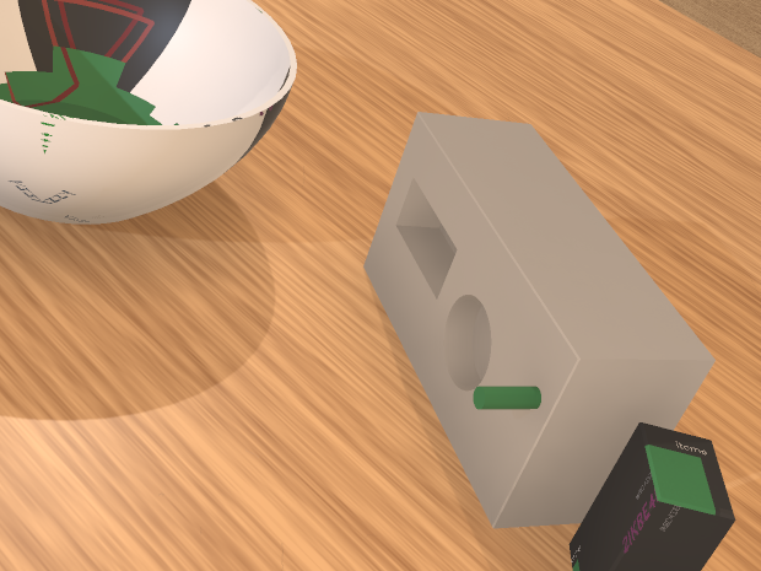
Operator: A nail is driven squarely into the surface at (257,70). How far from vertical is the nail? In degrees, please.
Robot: approximately 69°
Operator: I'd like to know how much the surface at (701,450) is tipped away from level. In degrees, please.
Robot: approximately 0°
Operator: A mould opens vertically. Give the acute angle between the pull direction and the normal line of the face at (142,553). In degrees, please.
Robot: approximately 0°
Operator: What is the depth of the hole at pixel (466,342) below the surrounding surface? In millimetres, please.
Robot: approximately 11 millimeters
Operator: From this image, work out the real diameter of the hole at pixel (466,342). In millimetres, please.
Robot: approximately 31 millimeters
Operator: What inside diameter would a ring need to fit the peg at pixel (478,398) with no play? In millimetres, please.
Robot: approximately 7 millimeters
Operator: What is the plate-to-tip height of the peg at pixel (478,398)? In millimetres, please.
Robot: approximately 19 millimeters
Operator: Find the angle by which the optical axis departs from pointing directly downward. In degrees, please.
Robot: approximately 57°
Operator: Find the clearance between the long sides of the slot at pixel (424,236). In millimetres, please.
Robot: approximately 22 millimeters
